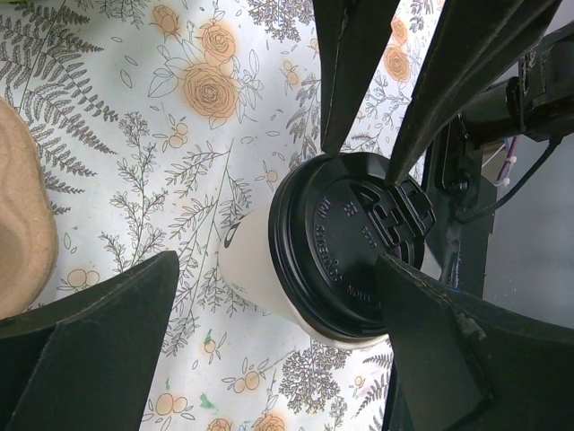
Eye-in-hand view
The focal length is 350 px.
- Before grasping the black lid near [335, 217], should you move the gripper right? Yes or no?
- Yes
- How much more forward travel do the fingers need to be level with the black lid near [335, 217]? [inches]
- ~0.6 in
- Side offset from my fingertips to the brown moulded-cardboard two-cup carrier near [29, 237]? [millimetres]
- Left by 98 mm
